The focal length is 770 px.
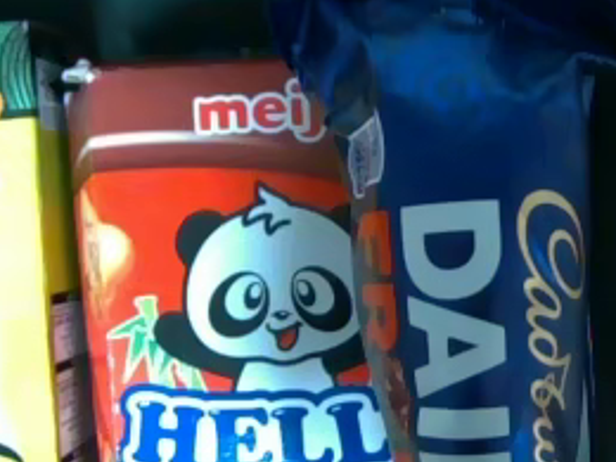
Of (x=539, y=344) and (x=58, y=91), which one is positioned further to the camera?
(x=58, y=91)

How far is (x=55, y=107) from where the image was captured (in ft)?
0.486

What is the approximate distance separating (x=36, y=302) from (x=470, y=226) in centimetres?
9.1

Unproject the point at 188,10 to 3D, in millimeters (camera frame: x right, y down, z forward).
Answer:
(-24, -46, 170)

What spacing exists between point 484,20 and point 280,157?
0.051 metres

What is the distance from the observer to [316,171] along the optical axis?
0.402 feet

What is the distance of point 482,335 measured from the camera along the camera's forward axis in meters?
0.076

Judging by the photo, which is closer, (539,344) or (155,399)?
(539,344)

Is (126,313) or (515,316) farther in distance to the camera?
(126,313)

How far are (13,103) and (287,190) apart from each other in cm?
5.3

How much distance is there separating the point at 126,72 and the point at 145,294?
0.115 feet

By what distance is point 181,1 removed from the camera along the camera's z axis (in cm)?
17.0

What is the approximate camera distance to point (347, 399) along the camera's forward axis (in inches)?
4.75

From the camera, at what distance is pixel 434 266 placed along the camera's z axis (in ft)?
0.255

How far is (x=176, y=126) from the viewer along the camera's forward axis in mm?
127

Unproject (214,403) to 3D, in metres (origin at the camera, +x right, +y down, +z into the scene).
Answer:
(-0.014, 0.027, 0.125)

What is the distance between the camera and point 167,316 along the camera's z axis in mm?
126

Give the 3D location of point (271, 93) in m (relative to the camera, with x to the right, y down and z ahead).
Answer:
(-0.005, -0.021, 0.124)

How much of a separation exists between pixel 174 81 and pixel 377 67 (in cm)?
5.5

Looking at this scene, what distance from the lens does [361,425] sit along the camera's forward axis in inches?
4.75

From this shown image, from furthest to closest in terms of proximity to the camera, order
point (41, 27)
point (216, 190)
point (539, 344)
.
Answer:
point (41, 27) > point (216, 190) > point (539, 344)

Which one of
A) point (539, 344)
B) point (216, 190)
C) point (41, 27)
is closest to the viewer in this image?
point (539, 344)

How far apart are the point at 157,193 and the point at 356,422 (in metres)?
0.047
